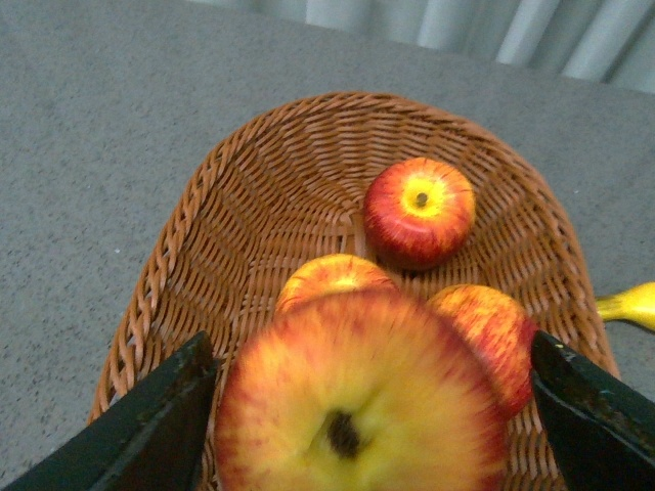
How does the arm need to move the fingertips, in the gripper frame, to reach the blurred apple at (358, 419)? No need to be exact.
=> Go 0 cm left, 0 cm down and 2 cm back.
